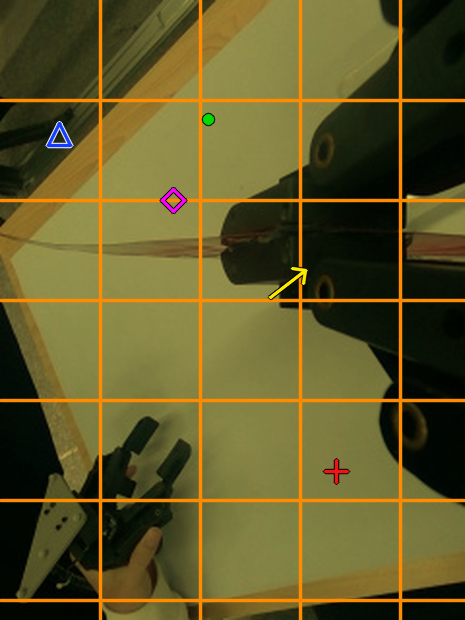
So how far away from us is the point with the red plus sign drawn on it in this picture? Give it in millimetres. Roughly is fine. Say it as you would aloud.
Four hundred one millimetres
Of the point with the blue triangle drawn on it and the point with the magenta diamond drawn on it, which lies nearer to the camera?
The point with the magenta diamond drawn on it
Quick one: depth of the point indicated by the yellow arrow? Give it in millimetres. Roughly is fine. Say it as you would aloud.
Eighty-one millimetres
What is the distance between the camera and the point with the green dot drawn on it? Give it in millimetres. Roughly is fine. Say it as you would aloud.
Four hundred twenty-one millimetres
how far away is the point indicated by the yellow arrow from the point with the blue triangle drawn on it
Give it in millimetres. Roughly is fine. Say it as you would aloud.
One thousand five hundred fifty-seven millimetres
